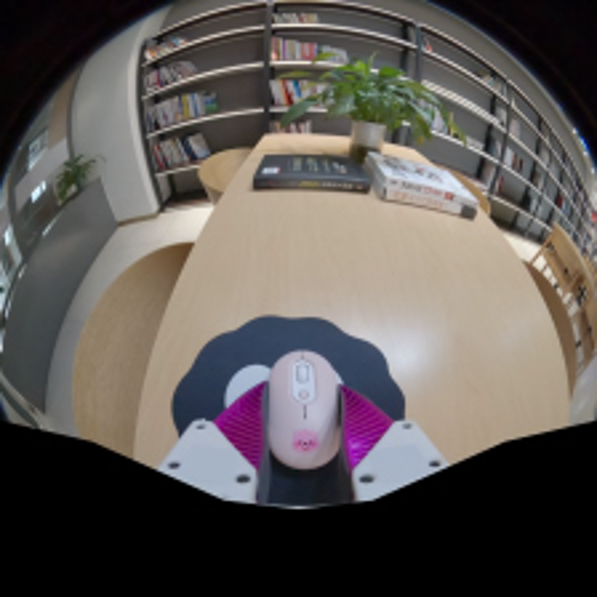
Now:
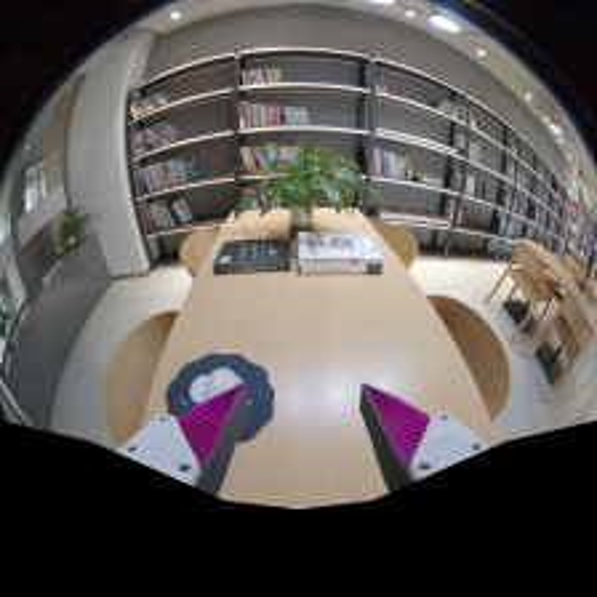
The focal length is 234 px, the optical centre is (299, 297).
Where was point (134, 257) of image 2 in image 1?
[142, 198]
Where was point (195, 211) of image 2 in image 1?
[213, 147]
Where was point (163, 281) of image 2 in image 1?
[174, 222]
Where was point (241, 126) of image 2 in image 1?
[272, 58]
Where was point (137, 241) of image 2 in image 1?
[145, 180]
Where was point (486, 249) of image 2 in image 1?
[515, 224]
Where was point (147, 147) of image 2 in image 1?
[162, 84]
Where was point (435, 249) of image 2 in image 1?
hidden
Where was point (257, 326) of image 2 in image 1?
[344, 267]
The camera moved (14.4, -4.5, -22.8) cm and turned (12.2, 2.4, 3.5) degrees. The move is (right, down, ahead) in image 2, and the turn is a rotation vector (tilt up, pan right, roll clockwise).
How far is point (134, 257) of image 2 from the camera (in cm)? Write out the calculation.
Same point in image 1: (142, 198)
Lens distortion: too large to triangulate
Depth by eye ≈ 199.5 cm
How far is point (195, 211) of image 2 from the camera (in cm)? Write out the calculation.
Same point in image 1: (213, 147)
Lens distortion: too large to triangulate
Depth by eye ≈ 217.7 cm
